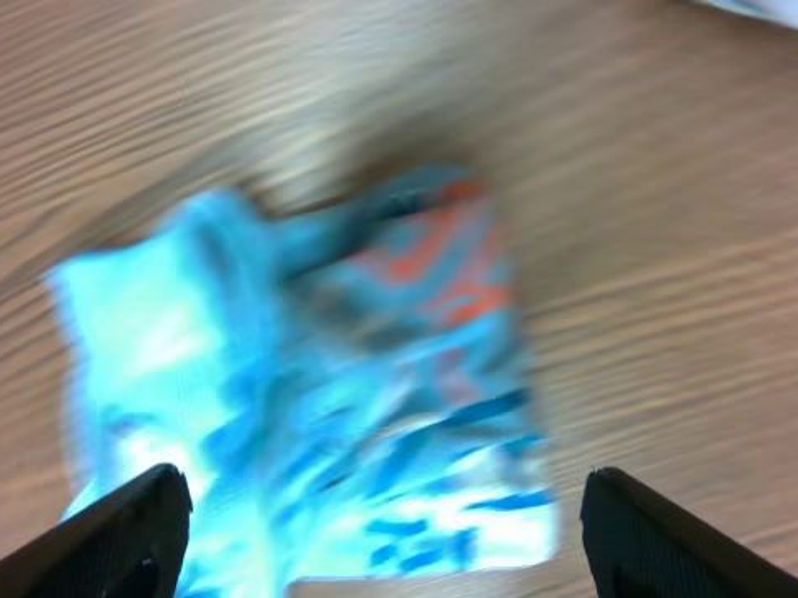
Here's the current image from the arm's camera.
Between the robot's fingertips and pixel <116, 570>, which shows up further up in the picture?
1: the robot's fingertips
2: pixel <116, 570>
1
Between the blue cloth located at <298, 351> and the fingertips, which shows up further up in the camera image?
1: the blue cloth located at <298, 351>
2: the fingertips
1
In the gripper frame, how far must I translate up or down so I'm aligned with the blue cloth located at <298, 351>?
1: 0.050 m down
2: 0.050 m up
1
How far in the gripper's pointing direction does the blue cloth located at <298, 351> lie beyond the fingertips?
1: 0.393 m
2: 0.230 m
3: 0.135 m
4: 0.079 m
3
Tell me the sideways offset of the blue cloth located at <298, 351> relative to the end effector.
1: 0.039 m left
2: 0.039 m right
1
